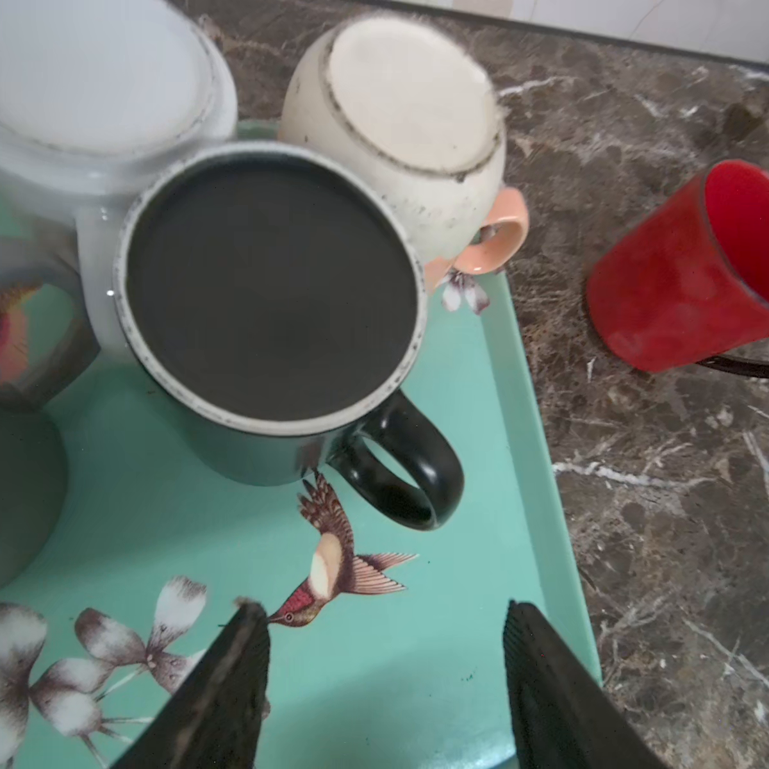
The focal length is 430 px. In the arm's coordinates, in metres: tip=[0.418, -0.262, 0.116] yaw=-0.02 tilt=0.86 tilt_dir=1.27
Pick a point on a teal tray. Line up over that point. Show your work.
Teal tray: pixel (150, 505)
Where the gripper would land: (311, 596)
Error right in the picture ≈ -0.066 m
Error up in the picture ≈ 0.033 m
Picture right, in the arm's axes = (cos(yaw), sin(yaw)) = (cos(-0.02), sin(-0.02)) = (1.000, -0.020)
Picture up, in the arm's axes = (-sin(yaw), cos(yaw)) = (0.020, 1.000)
Move = error right × picture right + error up × picture up = -0.066 × (1.000, -0.020) + 0.033 × (0.020, 1.000) = (-0.065, 0.034) m
Target = tip + move = (0.418, -0.262) + (-0.065, 0.034) = (0.353, -0.228) m
Length of the move = √((-0.065)² + 0.034²) = 0.073 m
Lined up to begin with (within 0.02 m)? 0.073 ≥ 0.02, so no
